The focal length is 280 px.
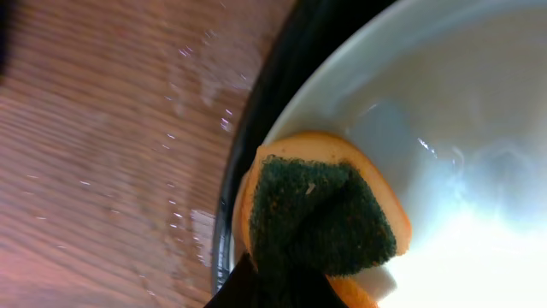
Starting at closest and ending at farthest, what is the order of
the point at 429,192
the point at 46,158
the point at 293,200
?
the point at 293,200 < the point at 429,192 < the point at 46,158

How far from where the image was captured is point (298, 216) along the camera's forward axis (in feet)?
0.252

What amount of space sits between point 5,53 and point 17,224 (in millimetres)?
81

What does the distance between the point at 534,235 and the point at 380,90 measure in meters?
0.073

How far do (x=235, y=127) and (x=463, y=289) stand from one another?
105 millimetres

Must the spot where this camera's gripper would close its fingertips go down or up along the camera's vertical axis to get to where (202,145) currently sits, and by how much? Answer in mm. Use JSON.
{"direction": "up", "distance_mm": 37}

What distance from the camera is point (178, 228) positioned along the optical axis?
0.117 metres

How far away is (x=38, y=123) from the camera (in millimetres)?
113

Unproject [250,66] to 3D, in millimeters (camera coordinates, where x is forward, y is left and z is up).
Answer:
(91, 8, 29)

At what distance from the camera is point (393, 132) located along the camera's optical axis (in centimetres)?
9.5

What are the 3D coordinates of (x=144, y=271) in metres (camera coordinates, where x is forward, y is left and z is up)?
(0.129, 0.062, -0.055)

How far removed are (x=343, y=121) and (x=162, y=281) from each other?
109 mm

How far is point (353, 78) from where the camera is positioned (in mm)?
91

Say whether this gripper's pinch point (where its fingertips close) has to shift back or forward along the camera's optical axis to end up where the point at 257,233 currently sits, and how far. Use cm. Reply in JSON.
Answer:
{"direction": "back", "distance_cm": 2.0}

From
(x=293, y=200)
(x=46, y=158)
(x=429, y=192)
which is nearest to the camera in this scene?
(x=293, y=200)

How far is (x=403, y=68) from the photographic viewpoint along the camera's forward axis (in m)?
0.088

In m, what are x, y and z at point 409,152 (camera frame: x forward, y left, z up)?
(0.095, -0.046, 0.001)

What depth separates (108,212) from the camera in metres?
0.121

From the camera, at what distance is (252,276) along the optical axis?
68 millimetres

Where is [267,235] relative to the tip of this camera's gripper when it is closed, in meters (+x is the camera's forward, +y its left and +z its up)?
(-0.020, 0.001, 0.012)

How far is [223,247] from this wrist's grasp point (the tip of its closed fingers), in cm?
2.8

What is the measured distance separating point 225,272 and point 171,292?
34mm

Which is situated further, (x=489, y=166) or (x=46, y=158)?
(x=46, y=158)

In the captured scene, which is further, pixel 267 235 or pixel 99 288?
pixel 99 288

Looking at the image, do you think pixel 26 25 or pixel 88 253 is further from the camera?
pixel 88 253

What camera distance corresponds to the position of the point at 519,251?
0.319 feet

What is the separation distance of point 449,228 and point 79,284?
0.566ft
